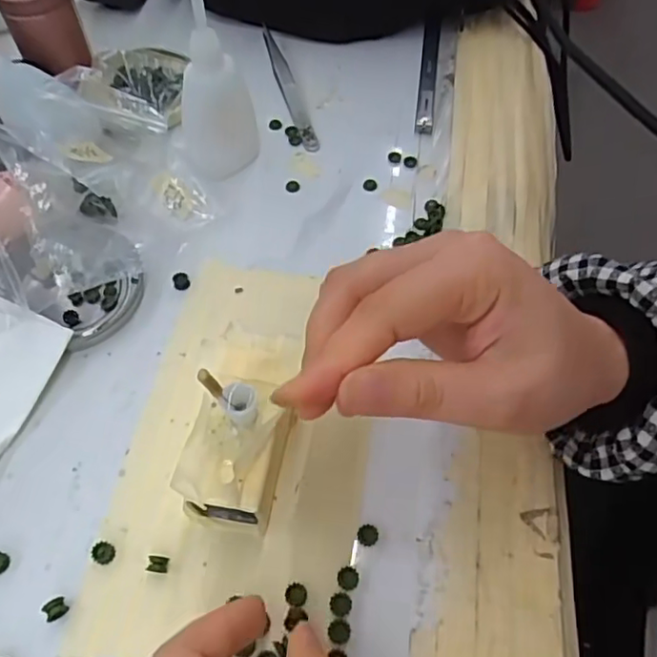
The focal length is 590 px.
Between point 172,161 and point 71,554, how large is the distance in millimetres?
239

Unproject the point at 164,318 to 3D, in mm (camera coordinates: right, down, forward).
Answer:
(-87, -5, 313)

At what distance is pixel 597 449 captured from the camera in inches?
10.17

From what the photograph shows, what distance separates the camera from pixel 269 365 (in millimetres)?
259

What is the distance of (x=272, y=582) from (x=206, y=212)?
0.204 m

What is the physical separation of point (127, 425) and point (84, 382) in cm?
3.4

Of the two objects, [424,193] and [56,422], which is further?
[424,193]

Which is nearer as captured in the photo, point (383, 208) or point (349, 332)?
point (349, 332)

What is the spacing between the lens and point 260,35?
44.8cm

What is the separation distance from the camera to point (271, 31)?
17.55 inches

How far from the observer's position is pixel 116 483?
0.868 feet

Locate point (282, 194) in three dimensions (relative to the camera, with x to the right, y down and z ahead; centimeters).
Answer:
(-2.8, -8.0, 36.3)

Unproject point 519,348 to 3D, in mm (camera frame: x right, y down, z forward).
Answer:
(64, 7, 201)

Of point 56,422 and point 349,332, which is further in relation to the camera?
point 56,422

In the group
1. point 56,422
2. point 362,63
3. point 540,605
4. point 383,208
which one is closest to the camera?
point 540,605

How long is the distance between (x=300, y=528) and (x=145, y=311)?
14.2cm

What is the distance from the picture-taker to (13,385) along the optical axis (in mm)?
285

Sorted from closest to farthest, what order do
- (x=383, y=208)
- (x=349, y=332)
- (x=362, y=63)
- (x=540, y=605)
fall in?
(x=349, y=332) < (x=540, y=605) < (x=383, y=208) < (x=362, y=63)

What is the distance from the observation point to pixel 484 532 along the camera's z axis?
252mm

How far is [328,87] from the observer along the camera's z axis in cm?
41.3

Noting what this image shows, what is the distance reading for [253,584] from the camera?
24.0 cm

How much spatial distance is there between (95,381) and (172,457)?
0.193 ft

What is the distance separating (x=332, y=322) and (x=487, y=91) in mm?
280
